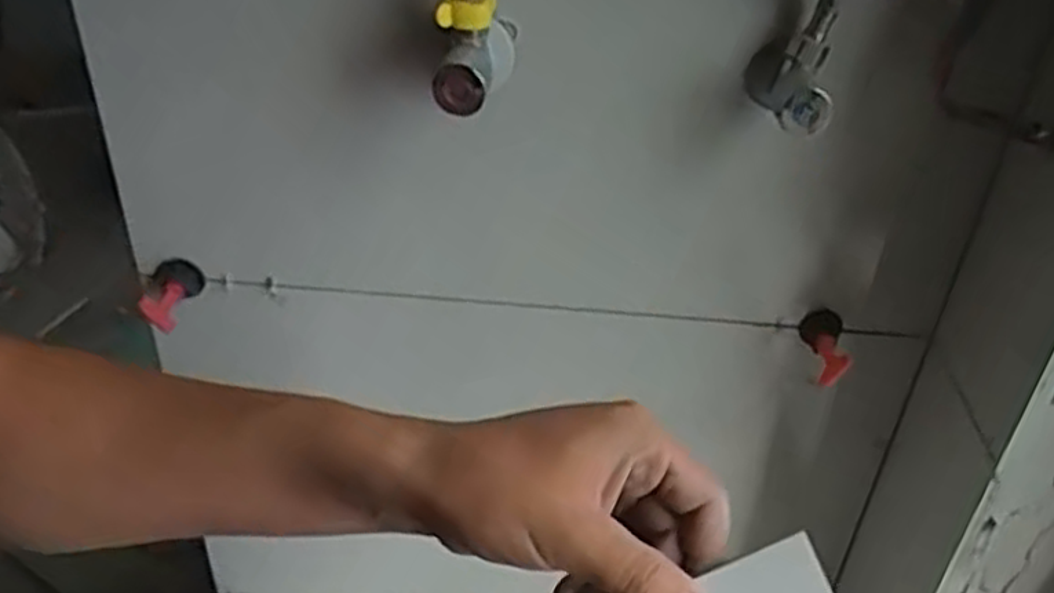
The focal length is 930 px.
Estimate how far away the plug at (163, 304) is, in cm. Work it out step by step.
Opposite edges: (168, 281), (168, 333)
True size ≈ 3.6 cm
Size in the image = 333 - 281 = 52 px
Distance = focal length * true size / size in the image = 930 * 3.6 / 52 = 64.4 cm
